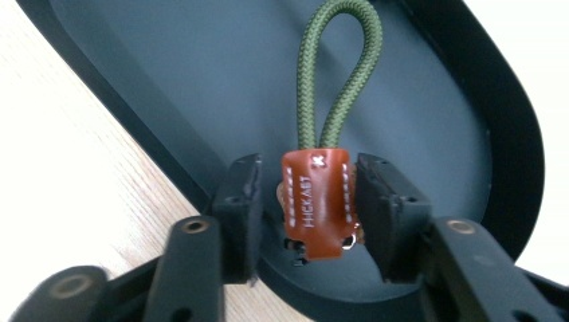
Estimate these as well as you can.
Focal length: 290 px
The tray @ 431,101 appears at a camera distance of 16 cm.
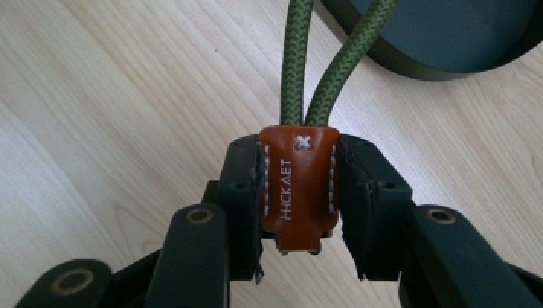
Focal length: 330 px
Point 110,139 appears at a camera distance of 20 cm.
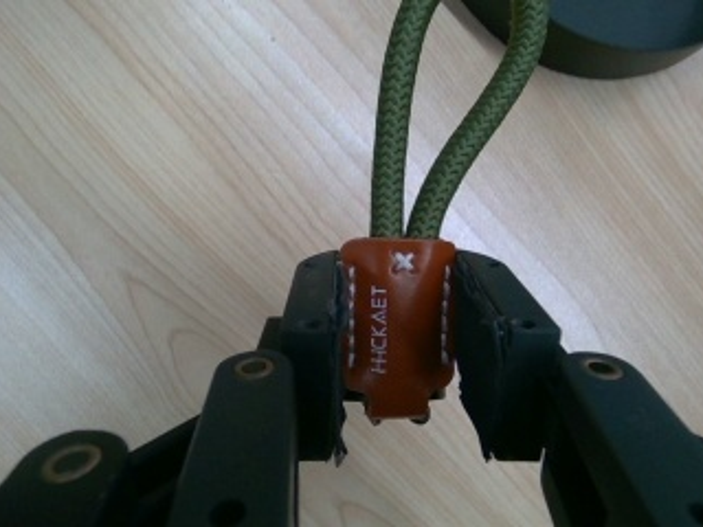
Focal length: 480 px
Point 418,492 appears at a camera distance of 20 cm.
